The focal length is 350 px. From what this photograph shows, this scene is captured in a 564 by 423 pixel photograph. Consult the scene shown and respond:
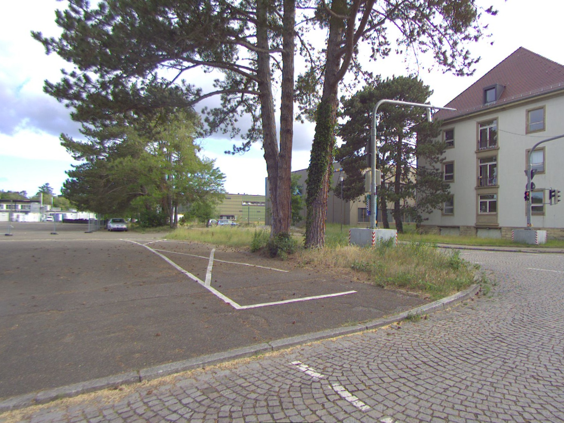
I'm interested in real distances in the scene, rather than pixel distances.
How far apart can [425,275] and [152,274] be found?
6.14m

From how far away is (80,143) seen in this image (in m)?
42.1

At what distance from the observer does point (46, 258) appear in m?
9.85

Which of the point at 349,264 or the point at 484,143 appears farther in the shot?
the point at 484,143

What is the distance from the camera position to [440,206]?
3759cm

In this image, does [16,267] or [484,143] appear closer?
[16,267]

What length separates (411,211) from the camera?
107 ft

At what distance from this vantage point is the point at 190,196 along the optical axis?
1602 inches

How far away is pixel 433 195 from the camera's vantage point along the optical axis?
32432mm

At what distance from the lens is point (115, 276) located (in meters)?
7.87

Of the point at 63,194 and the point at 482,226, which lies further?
the point at 63,194

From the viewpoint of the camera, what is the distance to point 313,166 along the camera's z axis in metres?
12.3

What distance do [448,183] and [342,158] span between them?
11845 mm

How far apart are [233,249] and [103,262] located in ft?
15.1

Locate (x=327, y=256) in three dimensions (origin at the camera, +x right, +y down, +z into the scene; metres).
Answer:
(1.35, 1.29, 10.19)

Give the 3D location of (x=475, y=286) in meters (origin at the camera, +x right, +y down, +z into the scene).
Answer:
(4.43, 1.64, 7.80)

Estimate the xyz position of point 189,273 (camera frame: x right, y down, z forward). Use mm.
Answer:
(-2202, 1419, 8326)

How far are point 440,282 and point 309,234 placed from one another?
5778 mm

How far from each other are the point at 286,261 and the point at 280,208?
274 cm

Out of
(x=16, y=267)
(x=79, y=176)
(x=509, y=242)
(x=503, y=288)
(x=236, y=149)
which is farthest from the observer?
(x=79, y=176)

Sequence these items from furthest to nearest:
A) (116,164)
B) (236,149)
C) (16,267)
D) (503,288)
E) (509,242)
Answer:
(116,164) → (509,242) → (236,149) → (16,267) → (503,288)

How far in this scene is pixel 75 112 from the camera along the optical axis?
854 cm

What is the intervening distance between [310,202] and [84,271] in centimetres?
723
